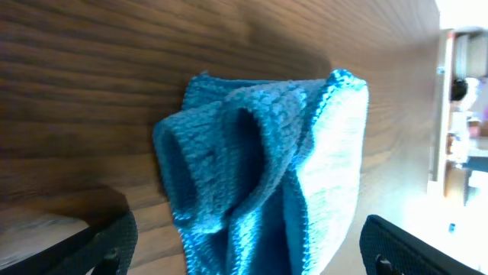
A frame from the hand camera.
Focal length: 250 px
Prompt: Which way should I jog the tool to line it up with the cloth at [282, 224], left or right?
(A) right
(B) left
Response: A

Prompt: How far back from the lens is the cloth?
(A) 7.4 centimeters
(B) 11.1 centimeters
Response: B

